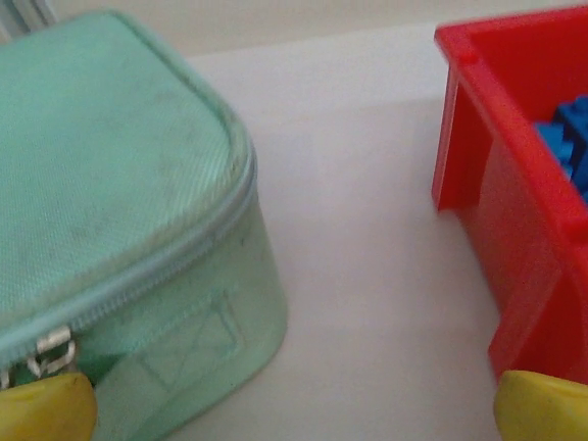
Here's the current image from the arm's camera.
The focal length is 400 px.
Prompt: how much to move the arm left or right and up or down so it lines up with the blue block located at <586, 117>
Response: 13.1 cm to the right and 4.6 cm up, roughly.

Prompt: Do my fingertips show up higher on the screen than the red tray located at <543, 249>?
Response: No.

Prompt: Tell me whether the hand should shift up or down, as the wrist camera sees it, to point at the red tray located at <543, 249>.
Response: Up.

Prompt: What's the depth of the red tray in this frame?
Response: 10.4 cm or so.

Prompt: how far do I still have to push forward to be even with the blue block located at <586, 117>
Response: About 11.5 cm.

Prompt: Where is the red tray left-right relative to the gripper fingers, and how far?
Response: Roughly 6.6 cm to the right.

